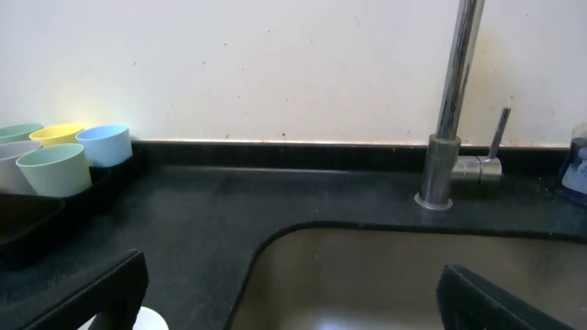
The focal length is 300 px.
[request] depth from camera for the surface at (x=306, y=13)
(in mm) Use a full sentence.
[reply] Seen from the camera, the surface at (x=306, y=13) lies at a depth of 422 mm.
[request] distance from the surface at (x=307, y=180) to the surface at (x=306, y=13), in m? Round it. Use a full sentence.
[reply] From the surface at (x=307, y=180) to the surface at (x=306, y=13) it is 0.24 m.
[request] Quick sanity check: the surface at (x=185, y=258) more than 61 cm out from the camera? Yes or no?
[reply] No.
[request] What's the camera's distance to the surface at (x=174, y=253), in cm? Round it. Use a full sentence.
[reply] Seen from the camera, the surface at (x=174, y=253) lies at a depth of 35 cm.
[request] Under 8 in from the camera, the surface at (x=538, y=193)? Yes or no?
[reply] No.
